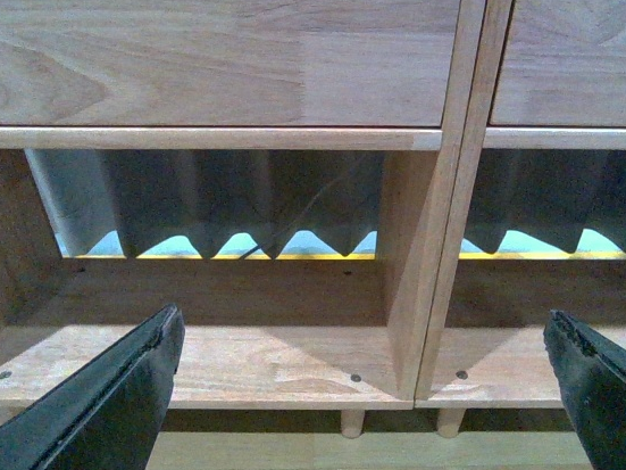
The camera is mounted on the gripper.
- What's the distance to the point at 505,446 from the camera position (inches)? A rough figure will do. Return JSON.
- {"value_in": 27}
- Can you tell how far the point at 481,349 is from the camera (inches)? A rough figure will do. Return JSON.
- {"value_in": 25}
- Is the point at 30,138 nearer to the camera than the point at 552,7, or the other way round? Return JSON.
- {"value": "point at 552,7"}
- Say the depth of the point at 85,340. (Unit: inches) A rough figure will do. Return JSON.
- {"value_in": 26}
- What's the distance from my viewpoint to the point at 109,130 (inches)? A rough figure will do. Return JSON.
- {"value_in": 15}
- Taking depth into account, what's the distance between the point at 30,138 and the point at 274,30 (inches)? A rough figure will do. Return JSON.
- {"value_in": 9}
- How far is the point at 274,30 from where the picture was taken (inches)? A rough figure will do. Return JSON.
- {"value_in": 13}
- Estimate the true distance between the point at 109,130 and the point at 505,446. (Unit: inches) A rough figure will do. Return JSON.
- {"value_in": 27}
